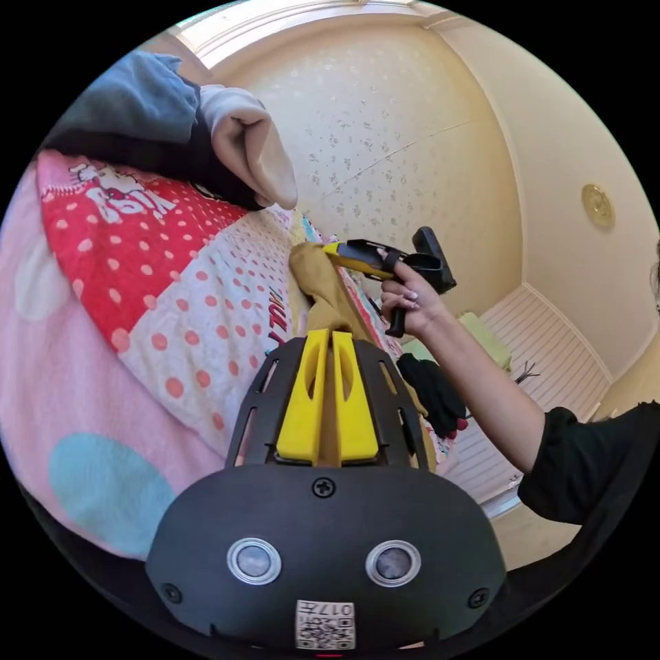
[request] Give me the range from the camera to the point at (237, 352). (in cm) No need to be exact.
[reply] 12 cm
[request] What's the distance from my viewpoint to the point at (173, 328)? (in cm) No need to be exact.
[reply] 8 cm
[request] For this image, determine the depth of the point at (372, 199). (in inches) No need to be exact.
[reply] 56 in
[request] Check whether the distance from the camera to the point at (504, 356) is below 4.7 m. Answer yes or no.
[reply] Yes
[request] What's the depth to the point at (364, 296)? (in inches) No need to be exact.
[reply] 64 in
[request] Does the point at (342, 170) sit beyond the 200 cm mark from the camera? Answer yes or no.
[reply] No
